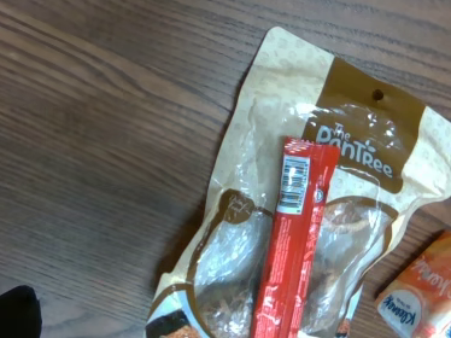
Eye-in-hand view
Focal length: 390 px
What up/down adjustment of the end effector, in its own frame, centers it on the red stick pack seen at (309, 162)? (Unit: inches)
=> It's 0.9 inches down in the gripper's frame.
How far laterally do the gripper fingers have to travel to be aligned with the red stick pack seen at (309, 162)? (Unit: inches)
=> 1.6 inches to the right or so.
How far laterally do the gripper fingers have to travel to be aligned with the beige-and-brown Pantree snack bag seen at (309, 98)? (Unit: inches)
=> 1.6 inches to the right or so.
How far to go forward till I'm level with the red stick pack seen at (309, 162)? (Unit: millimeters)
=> About 130 millimeters.
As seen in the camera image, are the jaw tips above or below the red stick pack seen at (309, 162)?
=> In the camera image, the jaw tips are below the red stick pack seen at (309, 162).
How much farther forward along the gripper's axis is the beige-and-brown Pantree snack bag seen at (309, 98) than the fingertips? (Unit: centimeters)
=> Looks like 15.5 centimeters.
